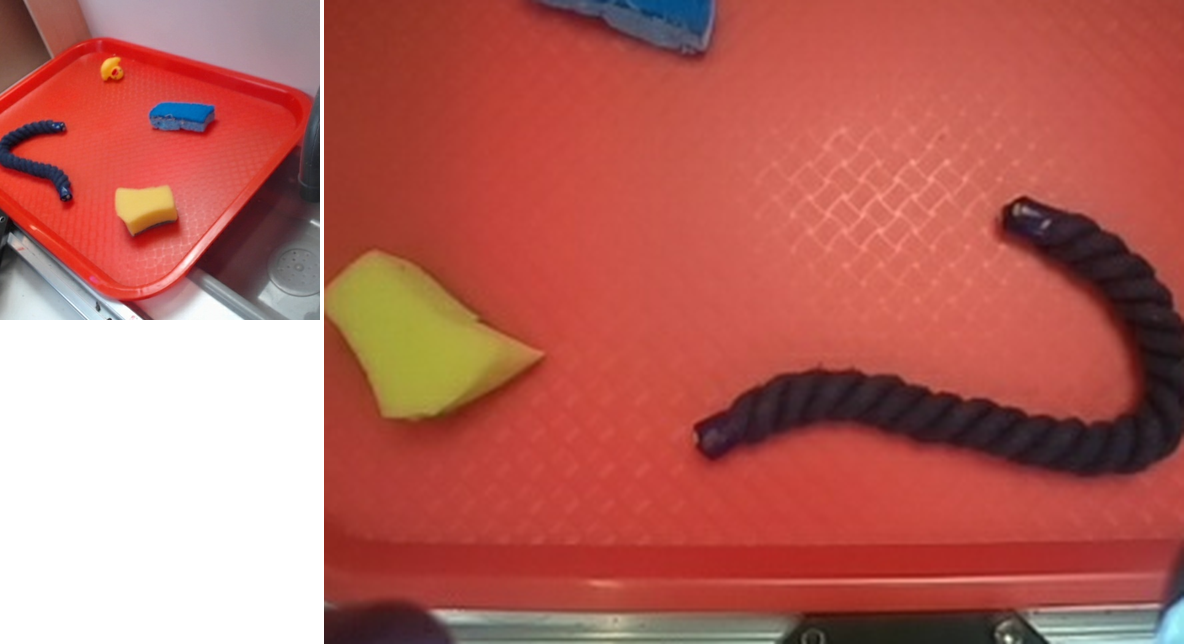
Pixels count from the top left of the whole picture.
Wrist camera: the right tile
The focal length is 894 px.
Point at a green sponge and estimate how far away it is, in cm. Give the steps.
Position in the image: (422, 343)
Edges: (386, 254), (471, 401)
Size in pixels = sqrt((471 - 386)**2 + (401 - 254)**2) = 170 px
True size ~ 5.3 cm
Depth = focal length * true size / size in pixels = 894 * 5.3 / 170 = 27.9 cm
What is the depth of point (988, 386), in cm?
28.8
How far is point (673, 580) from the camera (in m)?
0.27
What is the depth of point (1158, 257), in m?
0.29
